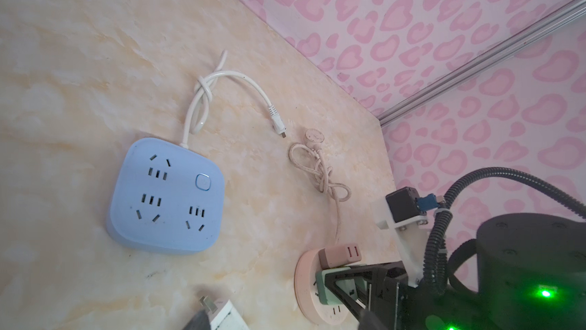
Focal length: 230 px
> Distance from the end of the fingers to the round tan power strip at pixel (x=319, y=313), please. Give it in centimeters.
Measured at the fingertips, my distance to the round tan power strip at pixel (x=319, y=313) is 23.8 centimeters.
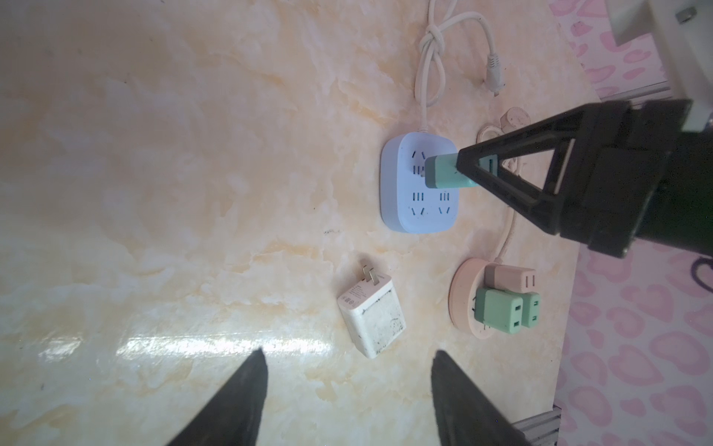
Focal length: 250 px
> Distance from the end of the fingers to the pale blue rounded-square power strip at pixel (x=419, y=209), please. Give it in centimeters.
Measured at the fingertips, my distance to the pale blue rounded-square power strip is 19.0 centimeters.
